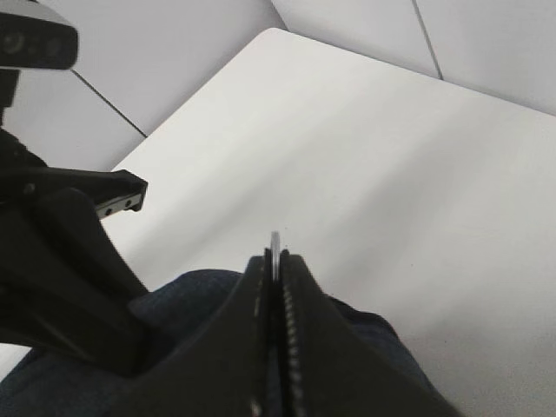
The surface at x=109, y=93 appears at a camera distance of 27.2 inches.
Depth comparison of the surface at x=372, y=396 and the surface at x=245, y=284: the farther is the surface at x=245, y=284.
In camera coordinates, the surface at x=532, y=392 has a depth of 9.2 inches.
The surface at x=182, y=228 is at a depth of 20.5 inches.
Of the surface at x=281, y=79 and the surface at x=378, y=35, the one sitting further away is the surface at x=281, y=79.
Between the surface at x=109, y=93 and the surface at x=182, y=228, the distance is 12.1 inches.
The real-world distance between the surface at x=281, y=79 and the surface at x=372, y=396 is approximately 23.2 inches.
